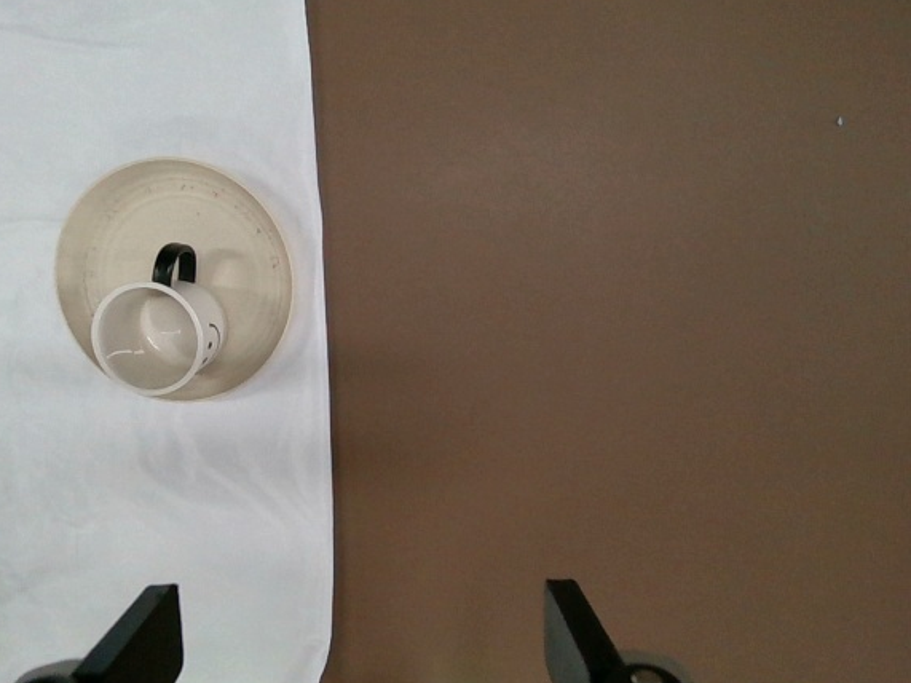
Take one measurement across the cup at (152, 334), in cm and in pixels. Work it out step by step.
True span ~ 11.1 cm
Opposite edges: (106, 374), (205, 290)
Span in pixels = sqrt((205 - 106)**2 + (374 - 290)**2) = 130 px
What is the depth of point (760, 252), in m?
0.575
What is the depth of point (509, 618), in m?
0.652
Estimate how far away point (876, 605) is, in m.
0.636
